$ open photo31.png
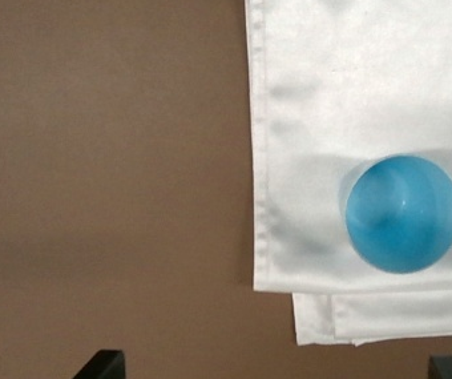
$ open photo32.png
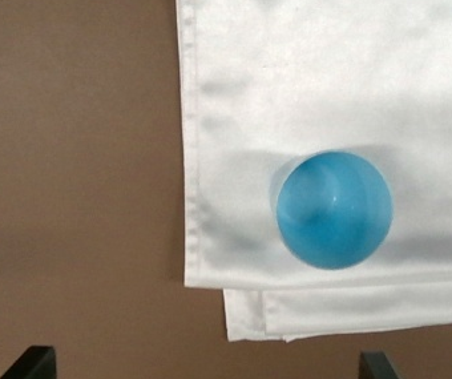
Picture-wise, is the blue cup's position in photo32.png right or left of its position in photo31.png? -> Left.
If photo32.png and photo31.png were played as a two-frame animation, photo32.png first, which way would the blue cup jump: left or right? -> Right.
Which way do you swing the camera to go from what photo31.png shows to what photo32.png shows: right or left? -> Right.
